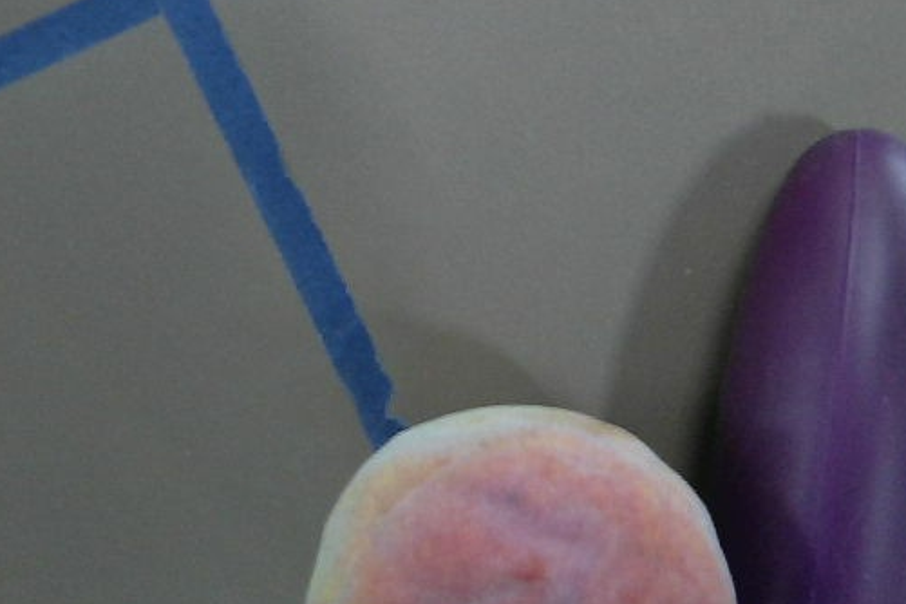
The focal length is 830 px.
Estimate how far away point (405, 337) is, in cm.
18.1
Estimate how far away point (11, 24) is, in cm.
17.4
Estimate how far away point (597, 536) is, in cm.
12.2
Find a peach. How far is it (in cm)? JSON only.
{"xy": [503, 516], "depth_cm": 12.4}
